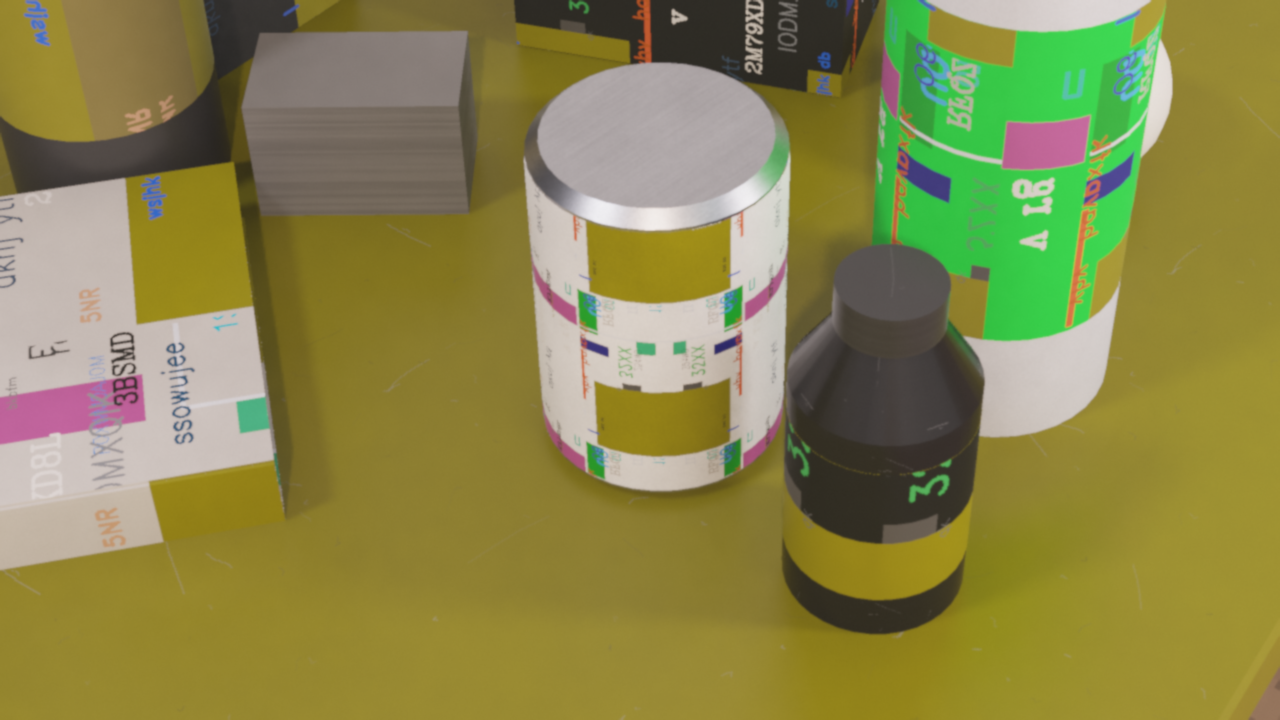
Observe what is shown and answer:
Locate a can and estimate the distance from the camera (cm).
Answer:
(659, 273), 60.6 cm

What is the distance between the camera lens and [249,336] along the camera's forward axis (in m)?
0.689

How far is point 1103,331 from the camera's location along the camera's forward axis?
2.220 feet

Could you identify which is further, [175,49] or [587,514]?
[175,49]

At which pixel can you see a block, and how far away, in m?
[362, 123], 0.743 m

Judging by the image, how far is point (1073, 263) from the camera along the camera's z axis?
0.641 meters

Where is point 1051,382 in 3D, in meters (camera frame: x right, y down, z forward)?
(0.124, 0.007, 0.673)

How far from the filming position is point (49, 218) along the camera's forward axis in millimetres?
733

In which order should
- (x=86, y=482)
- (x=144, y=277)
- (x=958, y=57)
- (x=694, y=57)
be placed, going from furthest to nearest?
1. (x=694, y=57)
2. (x=144, y=277)
3. (x=86, y=482)
4. (x=958, y=57)

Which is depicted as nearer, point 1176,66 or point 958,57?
point 958,57

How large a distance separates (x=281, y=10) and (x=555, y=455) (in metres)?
0.249

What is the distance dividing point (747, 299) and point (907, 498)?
0.247ft

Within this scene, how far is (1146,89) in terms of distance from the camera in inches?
24.33

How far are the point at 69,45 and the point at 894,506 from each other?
309mm

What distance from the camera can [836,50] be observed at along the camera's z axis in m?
0.797

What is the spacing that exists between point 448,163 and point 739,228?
0.177 m

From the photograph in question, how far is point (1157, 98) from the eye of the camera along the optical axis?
0.735 meters

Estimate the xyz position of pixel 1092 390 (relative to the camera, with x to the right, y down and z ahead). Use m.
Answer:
(0.140, 0.009, 0.692)

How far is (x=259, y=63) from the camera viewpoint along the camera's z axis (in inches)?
29.81
